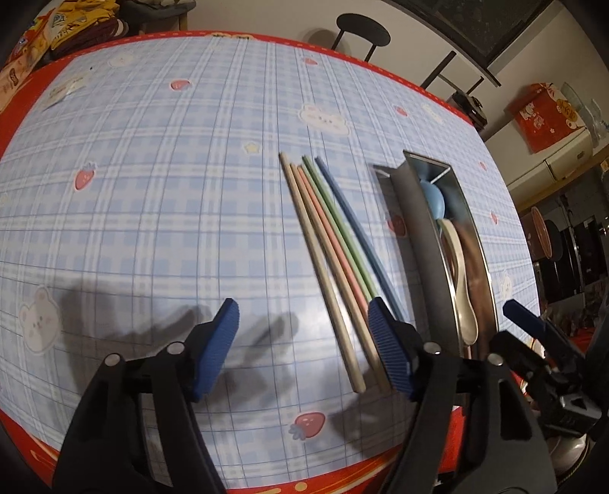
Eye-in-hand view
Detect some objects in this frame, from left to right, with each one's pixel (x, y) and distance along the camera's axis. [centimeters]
- wooden chopstick: [349, 356], 16.9 cm
- green chopstick: [354, 259], 20.0 cm
- blue chopstick: [388, 289], 20.1 cm
- beige spoon: [468, 324], 19.9 cm

